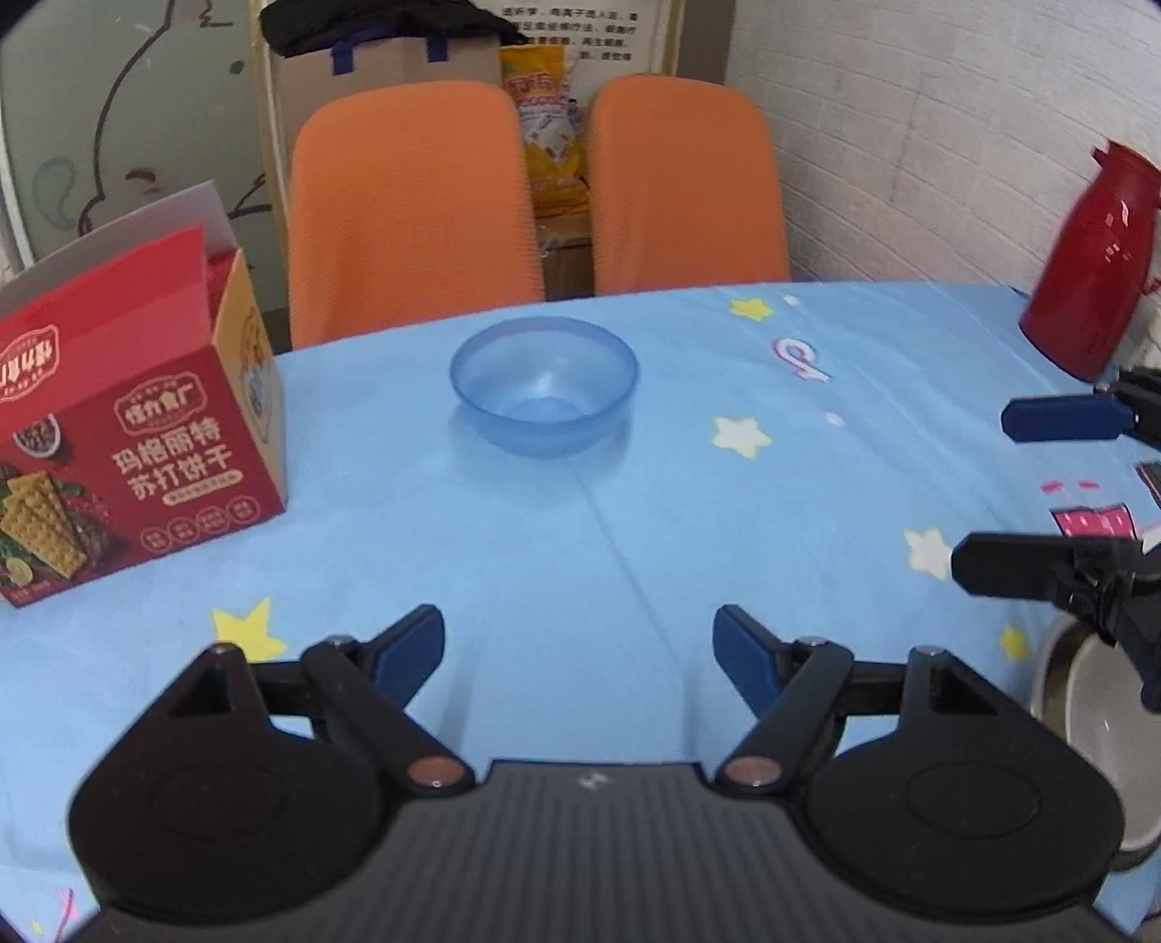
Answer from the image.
The translucent blue bowl at x=542, y=387 has a depth from the camera of 13.0 in.
Edge to edge, the translucent blue bowl at x=542, y=387 spans 3.8 in.
